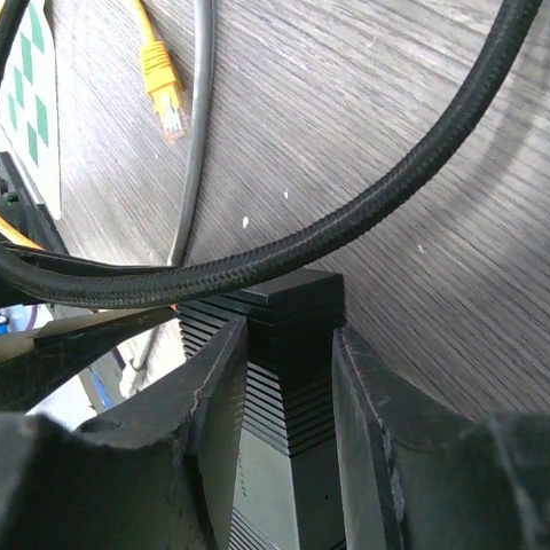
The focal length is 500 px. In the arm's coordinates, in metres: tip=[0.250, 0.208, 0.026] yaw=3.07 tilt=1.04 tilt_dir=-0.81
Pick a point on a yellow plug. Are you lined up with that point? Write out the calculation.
Yellow plug: at (163, 86)
Going straight down, the gripper lands at: (332, 320)
Error right in the image ≈ -0.090 m
Error up in the image ≈ 0.078 m
Image right, in the arm's axes = (cos(yaw), sin(yaw)) = (cos(3.07), sin(3.07)) = (-0.997, 0.072)
Image up, in the arm's axes = (-sin(yaw), cos(yaw)) = (-0.072, -0.997)
Move = error right × image right + error up × image up = -0.090 × (-0.997, 0.072) + 0.078 × (-0.072, -0.997) = (0.084, -0.084) m
Goal = tip + move = (0.250, 0.208) + (0.084, -0.084) = (0.334, 0.124) m
Distance to move = √(0.084² + (-0.084)²) = 0.119 m
Lined up (within 0.02 m)? 0.119 ≥ 0.02, so no
